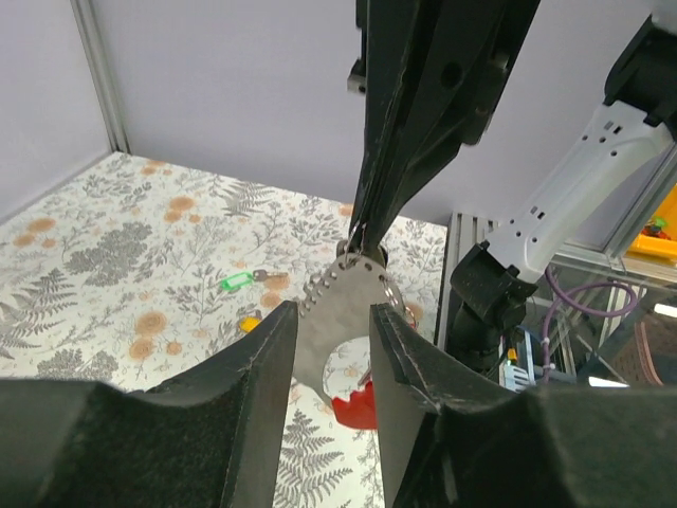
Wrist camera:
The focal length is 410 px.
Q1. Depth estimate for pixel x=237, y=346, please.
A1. Approx. 10 centimetres.

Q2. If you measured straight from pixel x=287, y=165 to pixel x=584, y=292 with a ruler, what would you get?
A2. Approx. 60 centimetres.

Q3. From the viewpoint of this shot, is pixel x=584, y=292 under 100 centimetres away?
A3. Yes.

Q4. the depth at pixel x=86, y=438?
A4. Approx. 3 centimetres.

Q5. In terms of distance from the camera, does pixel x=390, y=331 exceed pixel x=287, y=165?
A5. No.

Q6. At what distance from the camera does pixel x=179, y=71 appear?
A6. Approx. 77 centimetres.

